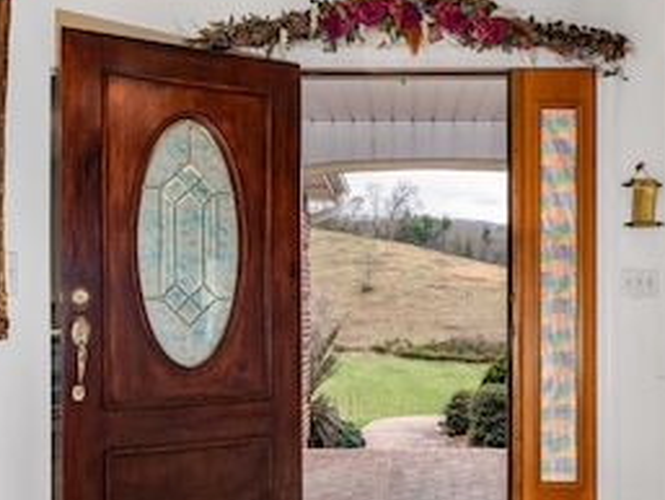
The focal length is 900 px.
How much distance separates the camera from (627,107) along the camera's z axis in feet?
13.5

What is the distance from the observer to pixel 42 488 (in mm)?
3010

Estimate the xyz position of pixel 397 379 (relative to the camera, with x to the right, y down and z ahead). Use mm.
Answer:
(602, 1182, 8132)

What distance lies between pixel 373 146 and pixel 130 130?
384 centimetres

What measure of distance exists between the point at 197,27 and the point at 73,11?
55 cm

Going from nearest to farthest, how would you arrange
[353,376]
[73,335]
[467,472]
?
[73,335], [467,472], [353,376]

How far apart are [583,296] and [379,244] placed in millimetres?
4225

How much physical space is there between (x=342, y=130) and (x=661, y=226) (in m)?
3.91

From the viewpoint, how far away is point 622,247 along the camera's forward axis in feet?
13.4

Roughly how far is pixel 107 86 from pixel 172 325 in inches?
39.5

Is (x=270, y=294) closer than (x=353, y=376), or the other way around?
(x=270, y=294)

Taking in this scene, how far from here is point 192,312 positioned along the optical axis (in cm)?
397

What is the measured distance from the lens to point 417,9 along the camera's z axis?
417cm

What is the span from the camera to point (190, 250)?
13.1 ft

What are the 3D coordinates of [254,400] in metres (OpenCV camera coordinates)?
(-0.33, 0.67, 4.07)

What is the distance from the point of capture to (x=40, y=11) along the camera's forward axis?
10.1 ft

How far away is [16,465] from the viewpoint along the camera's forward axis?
2.81 meters

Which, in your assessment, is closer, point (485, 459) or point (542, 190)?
point (542, 190)

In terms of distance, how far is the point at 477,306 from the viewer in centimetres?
830

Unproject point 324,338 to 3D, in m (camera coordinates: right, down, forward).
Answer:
(-0.05, 0.80, 8.13)

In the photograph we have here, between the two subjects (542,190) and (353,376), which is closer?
(542,190)

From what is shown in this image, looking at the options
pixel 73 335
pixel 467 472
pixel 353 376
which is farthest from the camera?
pixel 353 376

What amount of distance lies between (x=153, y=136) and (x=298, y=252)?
0.81 metres
